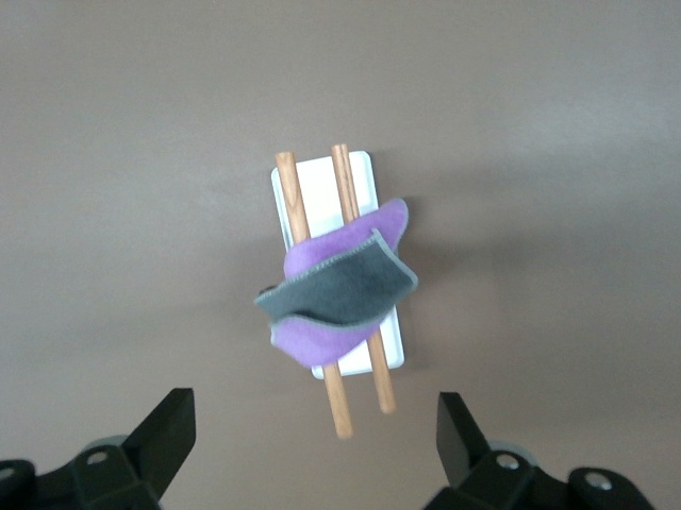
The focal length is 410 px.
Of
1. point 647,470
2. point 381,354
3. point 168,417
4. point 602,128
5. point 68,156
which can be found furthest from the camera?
point 647,470

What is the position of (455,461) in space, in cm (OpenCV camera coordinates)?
(3.4, 6.2, 12.5)

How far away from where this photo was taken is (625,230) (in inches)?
17.10

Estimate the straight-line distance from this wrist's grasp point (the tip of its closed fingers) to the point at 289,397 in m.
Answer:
0.339

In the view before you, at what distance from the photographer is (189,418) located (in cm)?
14.8

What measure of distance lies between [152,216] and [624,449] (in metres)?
0.600

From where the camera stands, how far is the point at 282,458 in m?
0.496

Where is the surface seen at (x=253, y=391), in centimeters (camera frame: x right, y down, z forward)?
(-10.6, 15.5, 48.4)

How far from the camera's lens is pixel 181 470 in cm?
50.5

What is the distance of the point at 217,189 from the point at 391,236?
20.9 centimetres

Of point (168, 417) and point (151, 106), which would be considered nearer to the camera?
point (168, 417)

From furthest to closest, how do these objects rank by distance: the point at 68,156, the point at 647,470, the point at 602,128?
the point at 647,470 → the point at 68,156 → the point at 602,128

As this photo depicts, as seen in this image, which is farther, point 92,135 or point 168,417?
point 92,135

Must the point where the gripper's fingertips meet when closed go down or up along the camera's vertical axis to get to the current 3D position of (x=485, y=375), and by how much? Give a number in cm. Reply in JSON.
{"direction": "down", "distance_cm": 7.0}

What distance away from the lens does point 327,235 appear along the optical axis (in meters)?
0.324

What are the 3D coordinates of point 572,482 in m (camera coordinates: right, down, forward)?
(0.055, 0.054, 0.098)

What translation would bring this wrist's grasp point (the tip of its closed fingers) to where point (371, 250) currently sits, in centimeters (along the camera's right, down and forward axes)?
(3.3, -7.0, 16.8)

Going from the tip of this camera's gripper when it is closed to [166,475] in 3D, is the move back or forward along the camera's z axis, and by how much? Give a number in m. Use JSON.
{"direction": "back", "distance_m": 0.036}

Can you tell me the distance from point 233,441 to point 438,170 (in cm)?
39.6

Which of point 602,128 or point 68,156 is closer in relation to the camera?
point 602,128

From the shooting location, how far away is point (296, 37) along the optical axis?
16.46 inches

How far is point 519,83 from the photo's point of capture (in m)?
0.416

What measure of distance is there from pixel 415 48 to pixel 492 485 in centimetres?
41.7

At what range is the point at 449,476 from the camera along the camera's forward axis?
134mm

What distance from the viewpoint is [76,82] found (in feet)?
1.424

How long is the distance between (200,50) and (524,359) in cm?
48.4

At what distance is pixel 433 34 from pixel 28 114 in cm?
43.8
